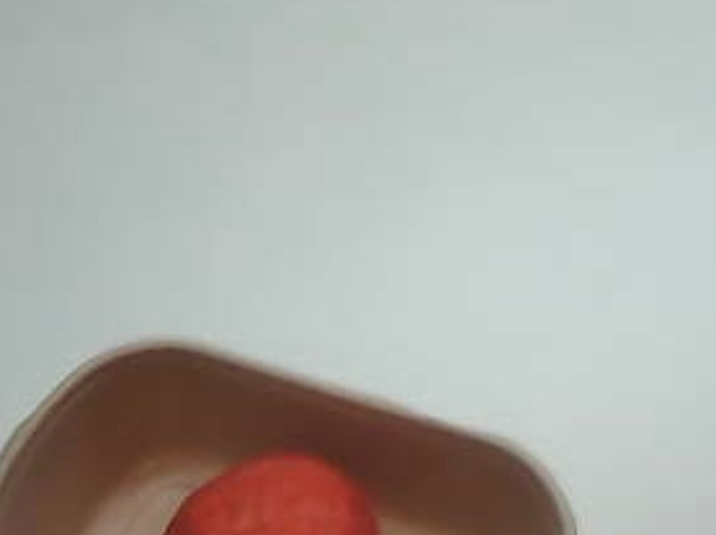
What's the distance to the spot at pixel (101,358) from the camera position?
16.5 inches from the camera.
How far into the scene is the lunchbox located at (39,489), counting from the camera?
Approximately 16.1 inches.
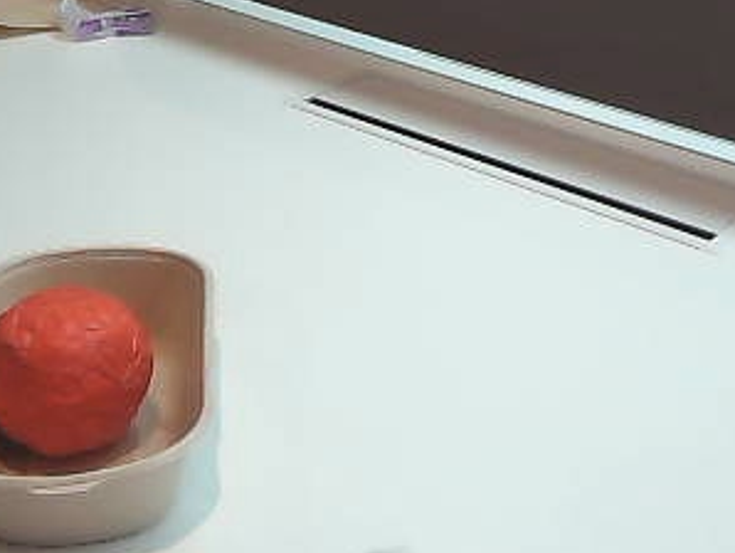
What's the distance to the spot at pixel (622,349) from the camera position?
24.8 inches from the camera.
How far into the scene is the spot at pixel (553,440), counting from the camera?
Approximately 21.9 inches.
